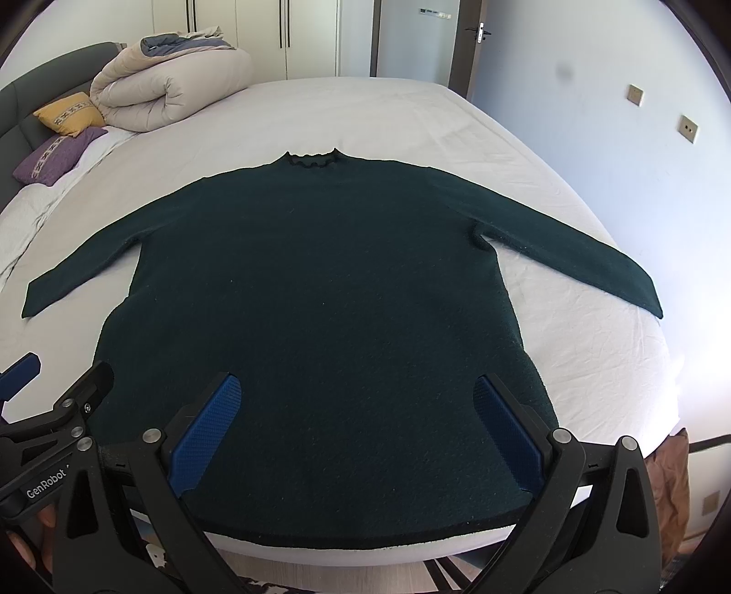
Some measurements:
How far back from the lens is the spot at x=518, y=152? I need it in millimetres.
I'd say 735mm.
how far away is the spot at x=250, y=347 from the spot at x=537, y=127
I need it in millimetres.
Around 1931mm.
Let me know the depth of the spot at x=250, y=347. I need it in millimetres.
I'd say 304mm.
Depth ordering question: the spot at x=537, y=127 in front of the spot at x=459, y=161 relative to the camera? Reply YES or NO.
NO
